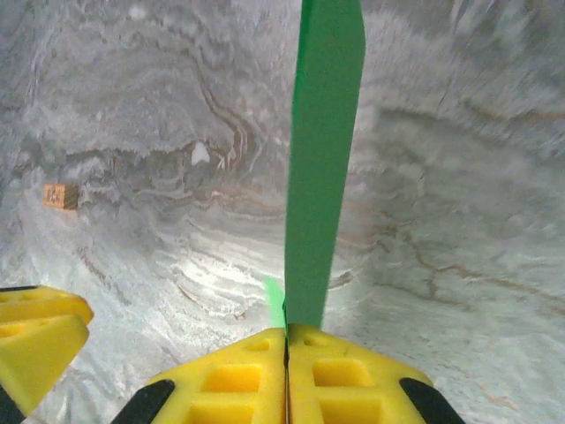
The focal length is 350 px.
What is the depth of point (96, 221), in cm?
37.2
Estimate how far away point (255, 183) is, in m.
0.237
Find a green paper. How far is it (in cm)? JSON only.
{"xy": [275, 295], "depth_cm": 22.4}
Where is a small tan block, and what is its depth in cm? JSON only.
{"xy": [59, 196], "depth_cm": 39.7}
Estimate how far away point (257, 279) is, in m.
0.234
